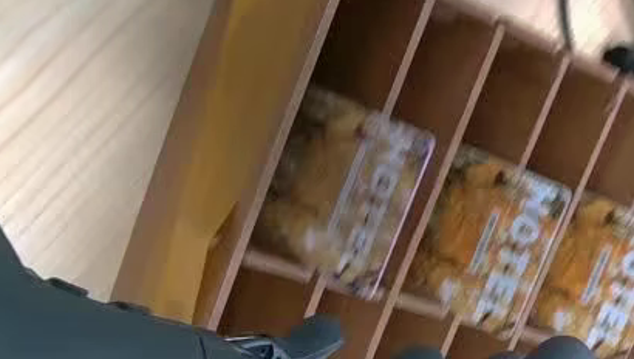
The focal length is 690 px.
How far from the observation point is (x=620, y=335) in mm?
244

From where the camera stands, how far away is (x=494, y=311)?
244mm

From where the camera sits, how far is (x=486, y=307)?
0.804 ft

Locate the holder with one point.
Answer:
[237, 126]

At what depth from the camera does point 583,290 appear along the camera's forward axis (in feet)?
0.818
